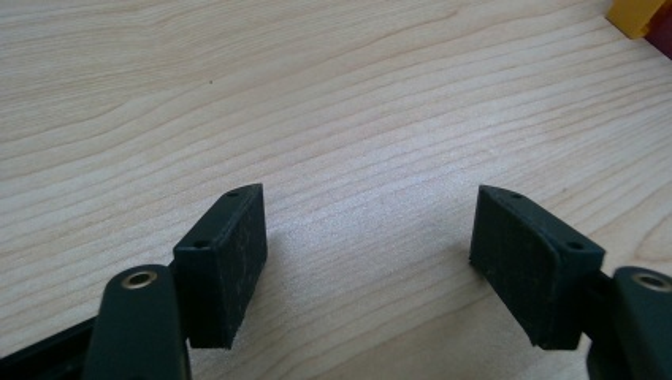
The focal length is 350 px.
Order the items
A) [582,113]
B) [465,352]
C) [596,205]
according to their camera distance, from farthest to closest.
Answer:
[582,113]
[596,205]
[465,352]

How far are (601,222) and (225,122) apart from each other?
0.14 m

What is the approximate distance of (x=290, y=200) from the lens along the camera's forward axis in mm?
116

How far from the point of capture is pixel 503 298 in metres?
0.08

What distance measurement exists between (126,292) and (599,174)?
146 mm

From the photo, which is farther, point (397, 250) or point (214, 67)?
point (214, 67)

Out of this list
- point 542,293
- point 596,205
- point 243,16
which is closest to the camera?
point 542,293

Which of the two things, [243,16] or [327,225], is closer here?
[327,225]

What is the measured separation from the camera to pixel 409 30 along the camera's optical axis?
0.528ft

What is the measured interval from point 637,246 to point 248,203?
0.393 feet

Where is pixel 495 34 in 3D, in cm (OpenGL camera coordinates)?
(7.4, 7.3, -16.0)

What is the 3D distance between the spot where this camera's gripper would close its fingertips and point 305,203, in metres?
0.02

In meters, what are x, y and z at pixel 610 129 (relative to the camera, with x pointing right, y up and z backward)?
(0.106, 0.024, -0.131)

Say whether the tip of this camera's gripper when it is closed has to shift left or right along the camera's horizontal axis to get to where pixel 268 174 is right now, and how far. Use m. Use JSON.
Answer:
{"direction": "left", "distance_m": 0.033}

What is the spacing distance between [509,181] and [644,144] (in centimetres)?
5.7

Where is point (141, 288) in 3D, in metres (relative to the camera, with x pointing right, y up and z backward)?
(-0.035, -0.018, -0.061)

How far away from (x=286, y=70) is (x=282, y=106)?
0.069ft

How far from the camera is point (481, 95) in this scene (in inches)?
5.52

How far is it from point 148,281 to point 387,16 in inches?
6.16

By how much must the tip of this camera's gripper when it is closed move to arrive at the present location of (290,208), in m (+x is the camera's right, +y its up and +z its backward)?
(-0.025, 0.002, -0.001)

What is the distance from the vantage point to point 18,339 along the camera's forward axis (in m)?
0.09

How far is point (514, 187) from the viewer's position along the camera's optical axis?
0.12 metres

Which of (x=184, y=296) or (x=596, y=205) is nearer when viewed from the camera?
(x=184, y=296)

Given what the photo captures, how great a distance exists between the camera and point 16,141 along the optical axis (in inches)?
5.02

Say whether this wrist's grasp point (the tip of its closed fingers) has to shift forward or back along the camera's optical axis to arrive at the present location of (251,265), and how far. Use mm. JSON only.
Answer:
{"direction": "back", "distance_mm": 30}

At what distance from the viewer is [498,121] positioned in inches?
5.24

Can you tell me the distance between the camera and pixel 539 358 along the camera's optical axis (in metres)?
0.09
